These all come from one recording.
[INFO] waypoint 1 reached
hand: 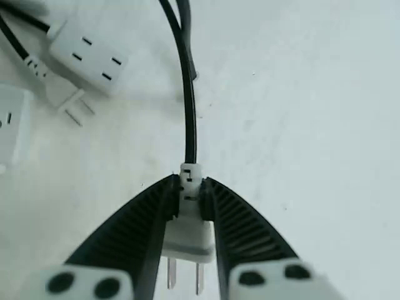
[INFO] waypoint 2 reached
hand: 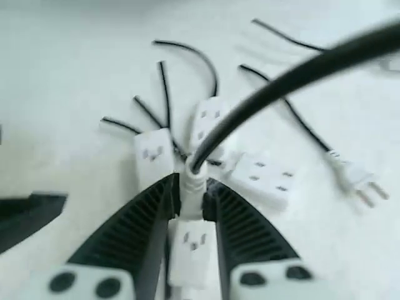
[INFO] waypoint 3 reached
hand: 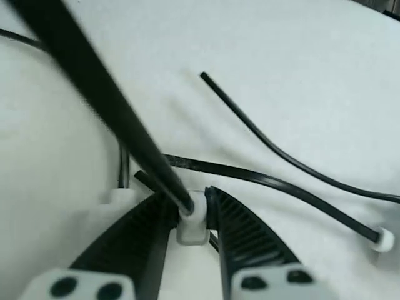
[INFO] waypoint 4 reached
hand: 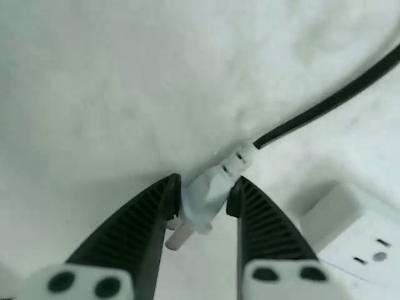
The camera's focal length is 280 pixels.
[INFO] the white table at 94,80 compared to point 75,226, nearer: white table at 94,80
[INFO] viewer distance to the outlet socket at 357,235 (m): 0.12
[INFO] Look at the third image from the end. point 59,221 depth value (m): 0.24
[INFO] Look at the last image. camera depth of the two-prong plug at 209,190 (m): 0.12
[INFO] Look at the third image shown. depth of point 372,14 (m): 0.18
